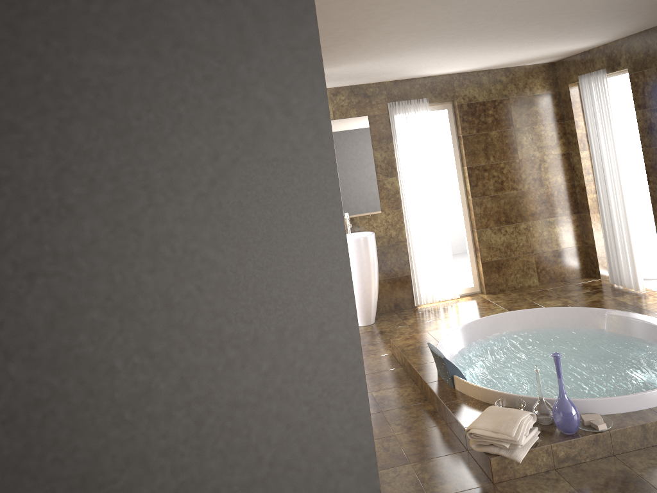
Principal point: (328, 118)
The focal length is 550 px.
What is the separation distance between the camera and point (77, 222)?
2042mm

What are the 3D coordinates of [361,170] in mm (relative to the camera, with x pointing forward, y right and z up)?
(6080, 362, -565)

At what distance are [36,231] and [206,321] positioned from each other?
0.70 metres

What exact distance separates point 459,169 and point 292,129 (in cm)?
451

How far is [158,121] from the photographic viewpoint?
2.12m

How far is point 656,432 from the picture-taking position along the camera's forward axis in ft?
9.62

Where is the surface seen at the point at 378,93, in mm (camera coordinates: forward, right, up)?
(6192, 555, 285)

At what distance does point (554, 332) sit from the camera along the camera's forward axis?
14.8 feet

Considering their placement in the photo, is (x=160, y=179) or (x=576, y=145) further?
(x=576, y=145)

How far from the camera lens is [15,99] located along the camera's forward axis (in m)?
2.05

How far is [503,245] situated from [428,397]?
111 inches

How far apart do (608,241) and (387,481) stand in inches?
158

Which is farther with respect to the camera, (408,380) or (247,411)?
(408,380)

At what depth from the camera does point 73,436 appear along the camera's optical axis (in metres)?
1.98

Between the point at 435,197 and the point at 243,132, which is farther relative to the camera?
the point at 435,197

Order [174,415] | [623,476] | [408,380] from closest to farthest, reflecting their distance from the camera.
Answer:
[174,415] < [623,476] < [408,380]

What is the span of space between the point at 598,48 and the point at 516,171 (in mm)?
1597

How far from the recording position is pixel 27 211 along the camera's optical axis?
2022mm

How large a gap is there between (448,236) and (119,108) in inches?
187

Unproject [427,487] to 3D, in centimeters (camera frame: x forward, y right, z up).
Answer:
(283, 51, -188)

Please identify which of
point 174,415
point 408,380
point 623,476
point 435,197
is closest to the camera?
point 174,415

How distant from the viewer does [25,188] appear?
6.65 feet

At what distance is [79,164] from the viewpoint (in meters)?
2.06
